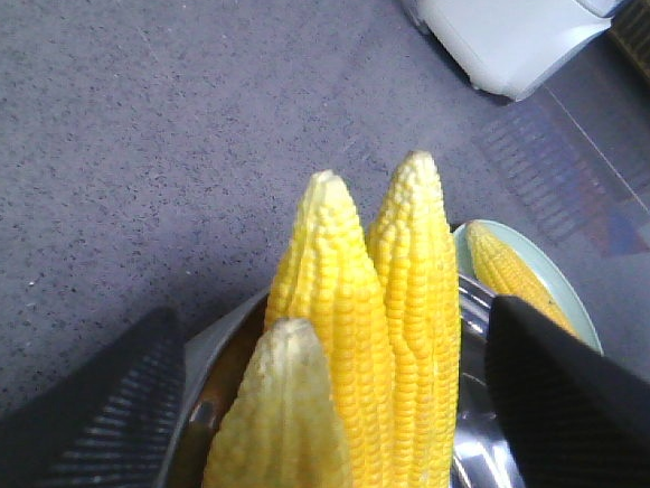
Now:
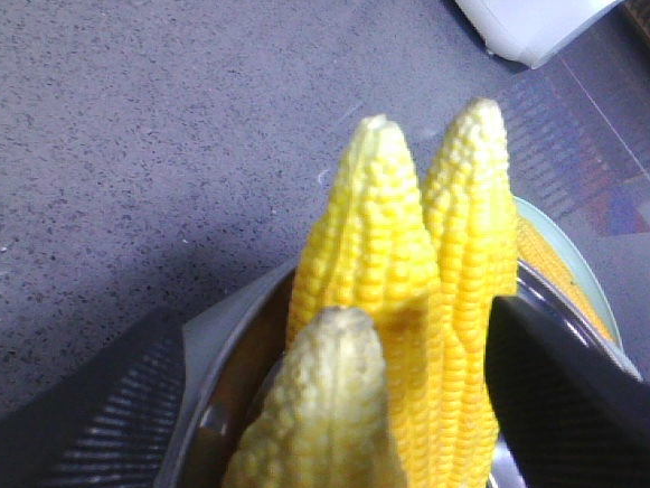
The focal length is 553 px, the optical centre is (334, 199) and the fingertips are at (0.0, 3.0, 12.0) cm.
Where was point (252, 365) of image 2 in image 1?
[237, 371]
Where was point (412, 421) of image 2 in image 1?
[363, 412]
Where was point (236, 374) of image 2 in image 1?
[223, 378]
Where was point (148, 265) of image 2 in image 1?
[156, 294]
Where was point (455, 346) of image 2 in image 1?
[407, 353]
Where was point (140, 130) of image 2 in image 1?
[148, 175]
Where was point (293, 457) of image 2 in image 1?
[256, 429]
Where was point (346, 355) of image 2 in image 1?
[293, 352]
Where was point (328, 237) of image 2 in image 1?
[290, 266]
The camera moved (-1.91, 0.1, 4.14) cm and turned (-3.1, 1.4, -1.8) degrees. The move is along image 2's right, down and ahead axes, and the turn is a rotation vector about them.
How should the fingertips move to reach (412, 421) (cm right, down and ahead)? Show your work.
Same point in image 1: (363, 412)
Lens distortion: small
With the camera's turn undone = (363, 412) rotated by (3.1, -1.4, 1.8) degrees = (343, 379)
Shift in x = 343 − 412 = -69 px
Pixels from centre = 343 − 334 = 9 px
Depth = (focal length × move right − pixels from centre × move ahead) / shift = (553 × (-1.91) − 9 × 4.14) / (-69) = (-1056.23 − 37.26) / (-69) = -1093.49 / (-69) = 15.8 cm
Right of the camera = (x − centre x) × depth / focal length = (412 − 334) × 15.8 / 553 = 2.2 cm
Down from the camera = (y − centre y) × depth / focal length = (421 − 199) × 15.8 / 553 = 6.3 cm
From the fingertips = (right, down, depth) − fingertips = (2.2, 6.3, 15.8) − (0.0, 3.0, 12.0) = (2.2, 3.3, 3.8) cm
Between the fingers? no
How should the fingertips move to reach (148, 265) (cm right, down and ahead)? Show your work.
Same point in image 1: (156, 294)
Lens distortion: small
With the camera's turn undone = (156, 294) rotated by (3.1, -1.4, 1.8) degrees = (140, 258)
Shift in x = 140 − 148 = -8 px, too small to triangulate
Depth by eye ≈ 29.0 cm
Right of the camera = (x − centre x) × depth / focal length = (148 − 334) × 29.0 / 553 = -9.8 cm
Down from the camera = (y − centre y) × depth / focal length = (265 − 199) × 29.0 / 553 = 3.5 cm
From the fingertips = (right, down, depth) − fingertips = (-9.8, 3.5, 29.0) − (0.0, 3.0, 12.0) = (-9.8, 0.5, 17.0) cm
Between the fingers? no
